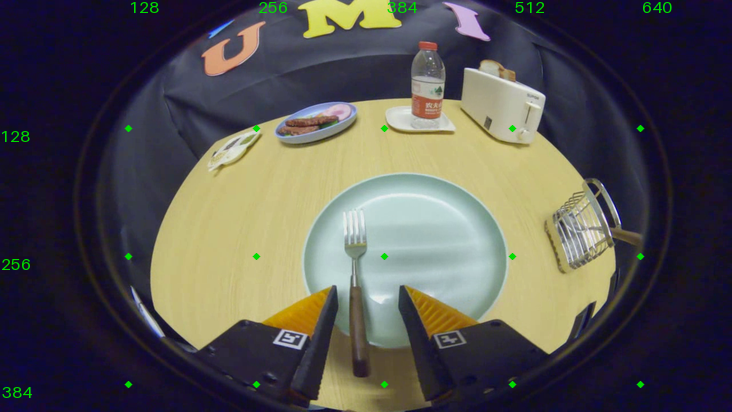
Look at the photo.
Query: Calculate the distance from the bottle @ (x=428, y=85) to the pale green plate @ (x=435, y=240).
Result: 30.2 centimetres
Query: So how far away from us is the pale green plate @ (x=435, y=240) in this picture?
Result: 19.5 centimetres
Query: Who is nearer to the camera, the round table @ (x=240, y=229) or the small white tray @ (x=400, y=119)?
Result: the round table
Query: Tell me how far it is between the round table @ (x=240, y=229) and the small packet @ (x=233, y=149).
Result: 32.6 centimetres
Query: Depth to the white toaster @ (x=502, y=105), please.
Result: 23.0 centimetres
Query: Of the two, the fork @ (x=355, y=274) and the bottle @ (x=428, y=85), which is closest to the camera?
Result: the fork
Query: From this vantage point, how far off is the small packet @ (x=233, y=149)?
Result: 37.6 centimetres
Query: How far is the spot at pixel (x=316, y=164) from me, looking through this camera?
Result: 30.9 centimetres
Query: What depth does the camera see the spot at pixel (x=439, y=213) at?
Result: 21.3 centimetres
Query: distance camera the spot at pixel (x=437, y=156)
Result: 29.2 centimetres
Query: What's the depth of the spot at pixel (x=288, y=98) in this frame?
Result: 52.2 centimetres
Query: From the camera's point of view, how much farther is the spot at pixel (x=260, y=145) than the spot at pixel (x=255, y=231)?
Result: 16.9 centimetres
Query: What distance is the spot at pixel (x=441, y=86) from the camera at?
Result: 24.4 centimetres
